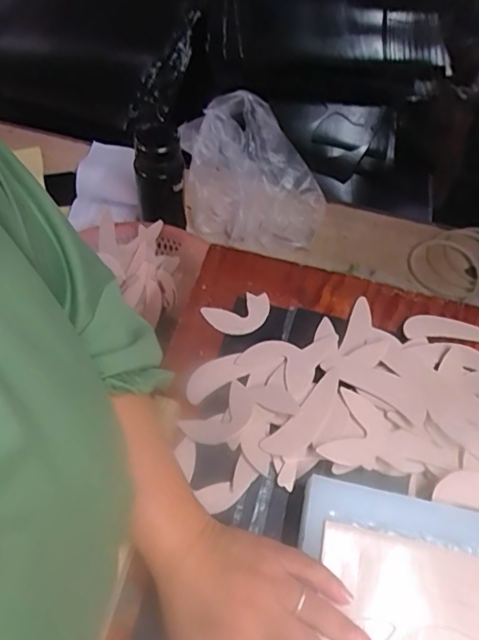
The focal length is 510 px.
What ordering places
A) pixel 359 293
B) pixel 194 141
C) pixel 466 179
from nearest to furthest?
pixel 359 293 < pixel 194 141 < pixel 466 179

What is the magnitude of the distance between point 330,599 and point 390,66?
4.281 feet

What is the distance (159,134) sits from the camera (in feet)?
2.455

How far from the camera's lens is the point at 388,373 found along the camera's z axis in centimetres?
47.8

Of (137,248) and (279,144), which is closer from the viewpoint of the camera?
(137,248)

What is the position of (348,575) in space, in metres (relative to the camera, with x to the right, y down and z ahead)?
(0.077, 0.181, 0.363)

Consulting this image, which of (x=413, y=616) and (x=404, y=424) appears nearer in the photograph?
(x=413, y=616)

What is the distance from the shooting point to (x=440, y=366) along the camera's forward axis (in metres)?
0.478

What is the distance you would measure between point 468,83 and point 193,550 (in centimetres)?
156.3

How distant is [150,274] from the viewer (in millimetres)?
767

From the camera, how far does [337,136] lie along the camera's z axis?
1311 mm

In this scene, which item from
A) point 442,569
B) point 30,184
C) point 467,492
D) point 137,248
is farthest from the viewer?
point 137,248

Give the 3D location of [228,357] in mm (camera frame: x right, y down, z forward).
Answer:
(-11, 37, 499)

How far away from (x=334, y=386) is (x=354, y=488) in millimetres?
101

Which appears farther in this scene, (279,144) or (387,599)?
(279,144)

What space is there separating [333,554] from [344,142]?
3.640 feet

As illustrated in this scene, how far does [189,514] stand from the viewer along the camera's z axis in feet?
1.238

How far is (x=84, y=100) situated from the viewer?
1262 mm

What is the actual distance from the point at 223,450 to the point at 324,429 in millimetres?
89

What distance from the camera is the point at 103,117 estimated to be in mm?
1224

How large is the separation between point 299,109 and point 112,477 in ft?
3.916

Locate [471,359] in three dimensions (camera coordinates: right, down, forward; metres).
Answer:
(0.229, 0.038, 0.506)

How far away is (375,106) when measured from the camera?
1.346m
